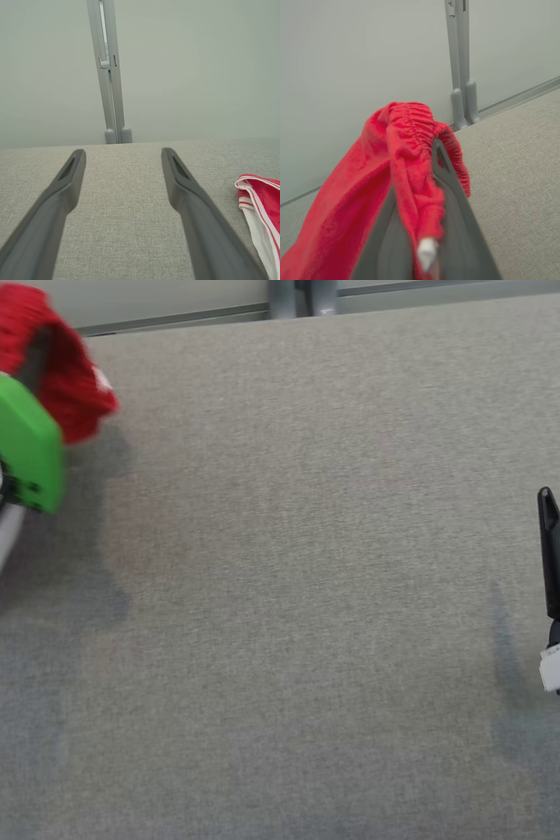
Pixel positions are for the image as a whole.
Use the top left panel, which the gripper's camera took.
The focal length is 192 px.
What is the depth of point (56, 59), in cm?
61.4
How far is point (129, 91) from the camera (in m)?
0.658
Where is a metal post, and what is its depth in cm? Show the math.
Position in the image: (115, 77)
Edge pixels: (97, 72), (119, 70)
Size in the image = √((119 - 97)² + (72 - 70)²) = 22 px
Actual size ≈ 7.4 cm
Depth = focal length × actual size / size in the image = 192 × 7.4 / 22 = 64.6 cm
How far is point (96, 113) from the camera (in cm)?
69.5
